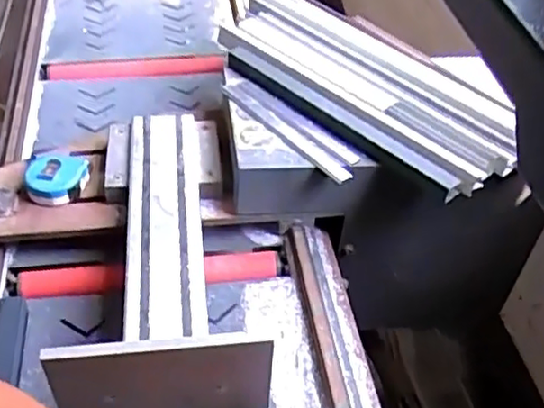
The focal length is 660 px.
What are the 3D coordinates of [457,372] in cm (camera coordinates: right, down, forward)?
(42.7, 38.7, 153.1)

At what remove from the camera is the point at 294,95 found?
2.921 ft

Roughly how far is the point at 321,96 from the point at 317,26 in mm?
167

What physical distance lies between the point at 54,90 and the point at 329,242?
0.526 metres

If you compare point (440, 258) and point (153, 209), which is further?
point (440, 258)

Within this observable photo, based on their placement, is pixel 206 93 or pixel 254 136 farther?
pixel 206 93

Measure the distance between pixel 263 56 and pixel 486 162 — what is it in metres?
0.331

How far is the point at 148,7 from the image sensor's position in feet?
4.214

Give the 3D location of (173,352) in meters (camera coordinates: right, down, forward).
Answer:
(-0.078, 0.118, 0.524)

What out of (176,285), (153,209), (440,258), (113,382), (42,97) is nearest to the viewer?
(113,382)

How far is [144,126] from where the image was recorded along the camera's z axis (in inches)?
33.88

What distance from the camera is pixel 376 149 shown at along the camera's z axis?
0.775 metres

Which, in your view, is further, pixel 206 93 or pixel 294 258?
pixel 206 93

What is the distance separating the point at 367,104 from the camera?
83.5 centimetres

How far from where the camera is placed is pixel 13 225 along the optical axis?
2.520ft

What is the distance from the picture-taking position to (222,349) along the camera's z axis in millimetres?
528

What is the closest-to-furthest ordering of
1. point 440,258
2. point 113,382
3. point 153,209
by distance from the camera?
1. point 113,382
2. point 153,209
3. point 440,258

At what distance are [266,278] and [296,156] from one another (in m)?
0.148

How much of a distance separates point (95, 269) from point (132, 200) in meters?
0.096

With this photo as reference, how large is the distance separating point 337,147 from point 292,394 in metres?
0.295

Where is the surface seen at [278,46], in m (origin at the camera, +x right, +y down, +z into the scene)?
(0.009, -0.220, 0.939)

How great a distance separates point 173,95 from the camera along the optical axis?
1089mm

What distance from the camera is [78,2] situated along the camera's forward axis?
1226 millimetres
